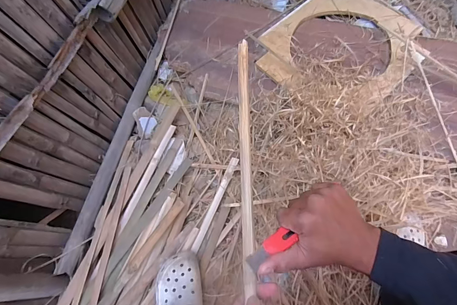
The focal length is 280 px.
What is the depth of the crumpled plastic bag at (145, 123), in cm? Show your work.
Edges: (144, 106), (144, 139)
Actual span ≈ 10.6 cm
Apparent span = 139 - 106 = 33 px
Distance from the camera = focal length * actual span / apparent span = 280 * 10.6 / 33 = 89.9 cm
